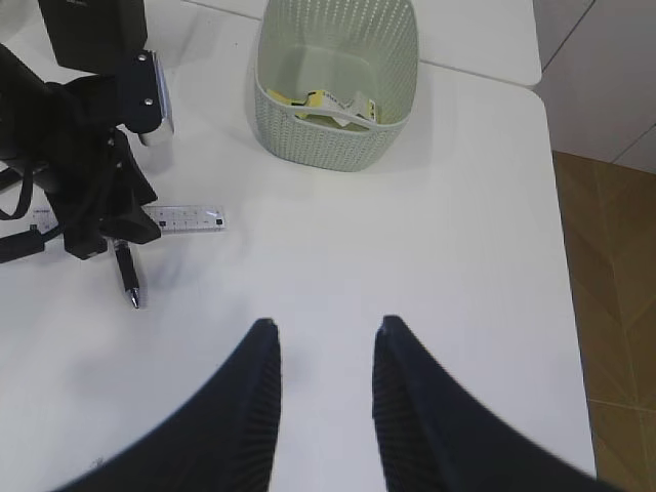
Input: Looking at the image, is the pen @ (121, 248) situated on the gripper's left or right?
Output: left
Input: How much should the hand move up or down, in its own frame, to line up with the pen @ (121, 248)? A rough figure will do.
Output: down: 12 cm
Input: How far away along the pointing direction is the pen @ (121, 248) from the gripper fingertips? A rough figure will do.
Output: approx. 28 cm
